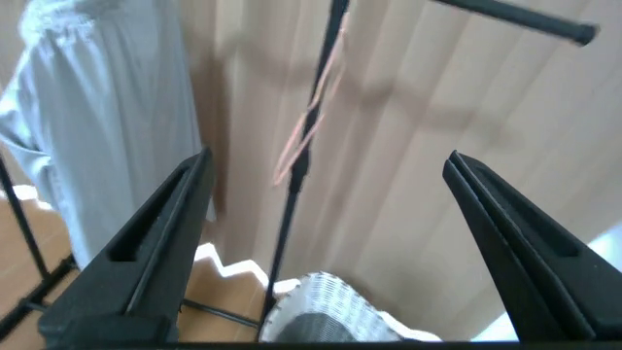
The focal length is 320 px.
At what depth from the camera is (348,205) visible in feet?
2.917

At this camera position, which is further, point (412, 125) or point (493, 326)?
point (493, 326)

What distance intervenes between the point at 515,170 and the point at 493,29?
1.117 feet

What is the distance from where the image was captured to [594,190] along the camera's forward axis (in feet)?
2.319

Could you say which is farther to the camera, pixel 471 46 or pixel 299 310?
pixel 299 310

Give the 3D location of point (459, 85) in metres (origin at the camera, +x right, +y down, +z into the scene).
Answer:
(0.303, -0.185, 0.633)

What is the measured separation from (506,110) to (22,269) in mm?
1447

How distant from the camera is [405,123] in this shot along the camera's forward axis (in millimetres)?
705

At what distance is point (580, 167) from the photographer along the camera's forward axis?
687mm

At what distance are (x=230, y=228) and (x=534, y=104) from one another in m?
0.882

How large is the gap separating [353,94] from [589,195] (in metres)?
0.597

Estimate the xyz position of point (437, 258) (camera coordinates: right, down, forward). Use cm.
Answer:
(39.4, 25.0, 96.3)

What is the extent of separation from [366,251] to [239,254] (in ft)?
1.480

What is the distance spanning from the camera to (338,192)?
86.6 cm

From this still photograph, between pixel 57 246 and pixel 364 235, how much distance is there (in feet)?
3.313

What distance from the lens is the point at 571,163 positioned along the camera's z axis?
68.9cm

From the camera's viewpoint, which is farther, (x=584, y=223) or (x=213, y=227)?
(x=213, y=227)

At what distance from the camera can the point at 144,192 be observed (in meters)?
0.596

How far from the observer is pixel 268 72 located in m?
0.673

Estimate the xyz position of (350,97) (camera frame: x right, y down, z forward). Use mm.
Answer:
(89, -172, 687)

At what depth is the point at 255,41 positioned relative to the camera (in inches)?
24.98
